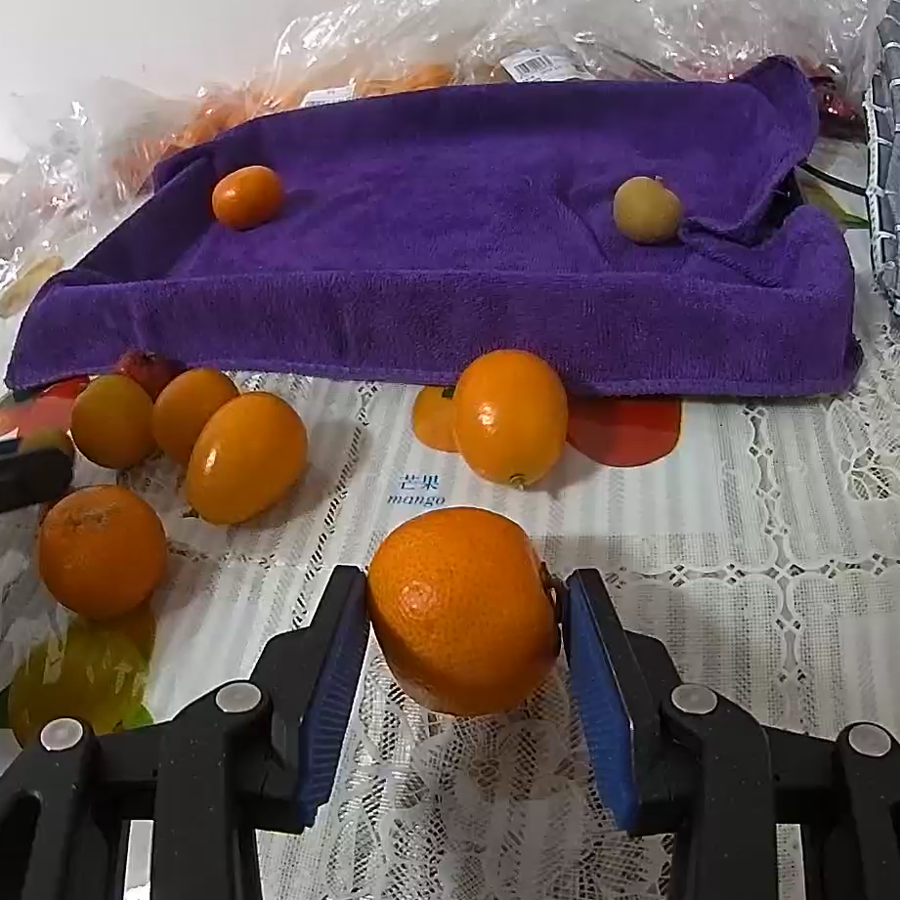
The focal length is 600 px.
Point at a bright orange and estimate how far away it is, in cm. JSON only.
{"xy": [462, 611], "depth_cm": 10.1}
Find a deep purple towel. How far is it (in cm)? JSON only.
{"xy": [446, 227], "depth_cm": 26.2}
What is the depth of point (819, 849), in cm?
5.5
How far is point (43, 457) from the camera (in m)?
0.17
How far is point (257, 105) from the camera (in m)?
0.42
